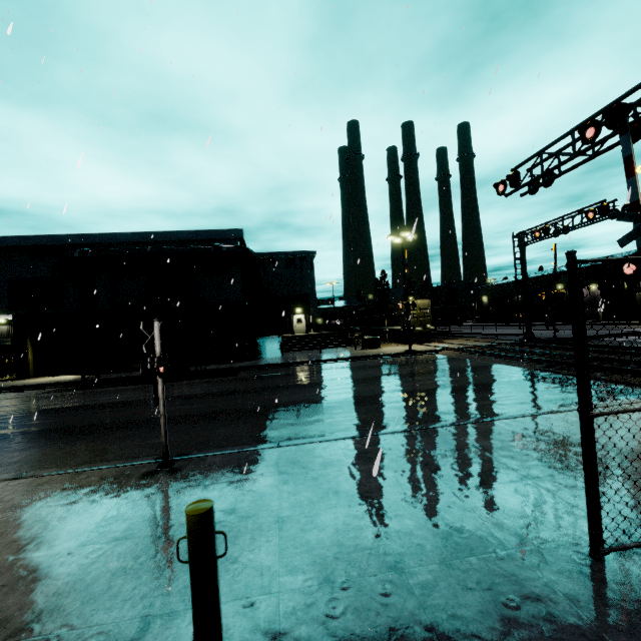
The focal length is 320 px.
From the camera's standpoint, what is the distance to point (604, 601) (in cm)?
276

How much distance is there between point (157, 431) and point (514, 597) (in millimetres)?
9356

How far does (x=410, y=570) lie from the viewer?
3250 mm

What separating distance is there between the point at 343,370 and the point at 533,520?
1507cm

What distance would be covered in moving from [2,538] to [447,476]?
20.8 feet

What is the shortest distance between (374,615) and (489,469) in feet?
10.9

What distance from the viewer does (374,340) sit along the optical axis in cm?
2789

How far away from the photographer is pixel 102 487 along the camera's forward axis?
18.3ft

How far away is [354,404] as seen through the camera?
10953mm

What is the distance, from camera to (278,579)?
3.26 m

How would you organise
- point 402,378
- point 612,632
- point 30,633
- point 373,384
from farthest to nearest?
point 402,378 → point 373,384 → point 30,633 → point 612,632

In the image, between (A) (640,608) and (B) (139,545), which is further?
(B) (139,545)

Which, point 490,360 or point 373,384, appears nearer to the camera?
point 373,384

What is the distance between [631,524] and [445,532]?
187 centimetres

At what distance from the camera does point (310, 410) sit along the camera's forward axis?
34.7 feet

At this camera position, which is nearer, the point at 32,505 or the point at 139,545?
the point at 139,545

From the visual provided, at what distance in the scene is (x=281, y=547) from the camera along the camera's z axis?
3.73 m

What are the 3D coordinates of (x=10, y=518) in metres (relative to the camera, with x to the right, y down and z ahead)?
(-4.62, 2.95, 4.78)

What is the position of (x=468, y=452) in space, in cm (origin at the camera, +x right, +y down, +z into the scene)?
(272, 243, 591)

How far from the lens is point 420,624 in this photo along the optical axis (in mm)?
2672

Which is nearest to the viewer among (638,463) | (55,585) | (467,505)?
(55,585)

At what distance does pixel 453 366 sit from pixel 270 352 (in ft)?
54.4

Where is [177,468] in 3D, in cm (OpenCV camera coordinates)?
(-273, 283, 613)
